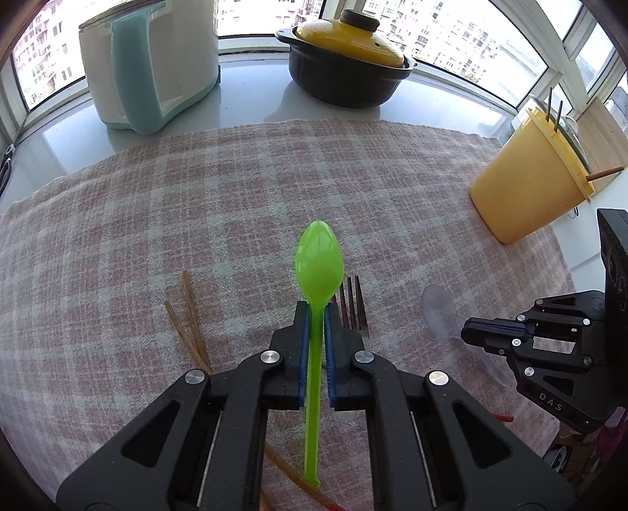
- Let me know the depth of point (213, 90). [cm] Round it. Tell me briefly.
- From the lens, point (213, 90) is about 24 centimeters away.
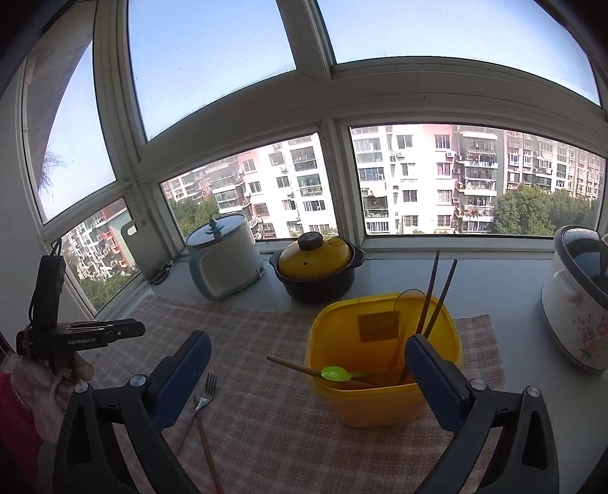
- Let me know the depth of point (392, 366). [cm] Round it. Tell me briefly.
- From the lens, point (392, 366) is about 30 centimeters away.
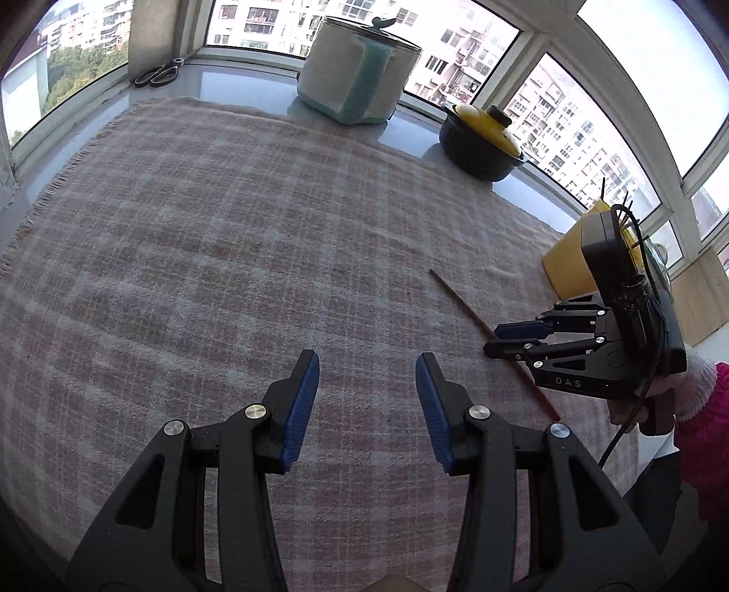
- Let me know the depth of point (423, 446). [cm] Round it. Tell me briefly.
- From the lens, point (423, 446) is about 17 centimeters away.
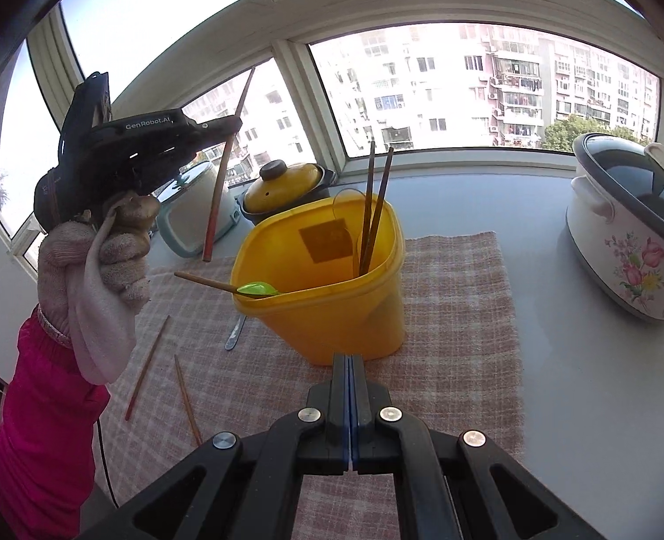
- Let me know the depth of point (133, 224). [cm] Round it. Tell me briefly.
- From the lens, point (133, 224) is about 15 centimeters away.
